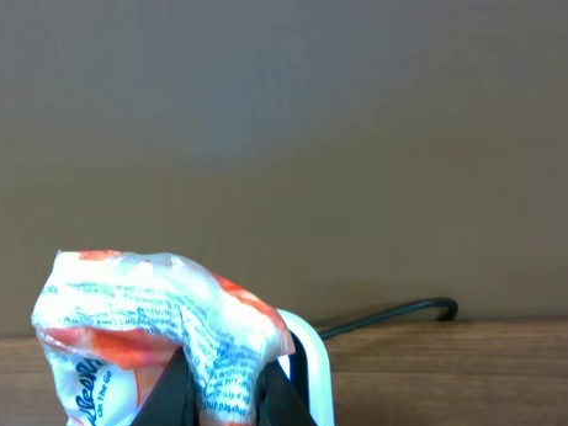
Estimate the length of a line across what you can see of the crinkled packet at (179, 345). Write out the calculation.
Real size ~ 6.4 cm
Edge pixels: (43, 347), (292, 345)
Size in pixels = sqrt((292 - 43)**2 + (347 - 345)**2) = 249 px
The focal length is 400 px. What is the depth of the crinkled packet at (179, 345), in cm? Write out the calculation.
Distance = focal length * real size / size in pixels = 400 * 6.4 / 249 = 10.3 cm
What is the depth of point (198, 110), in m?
0.191
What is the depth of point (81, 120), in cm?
20.1
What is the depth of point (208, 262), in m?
0.244
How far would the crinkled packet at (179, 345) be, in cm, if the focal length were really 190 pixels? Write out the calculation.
Distance = focal length * real size / size in pixels = 190 * 6.4 / 249 = 4.9 cm
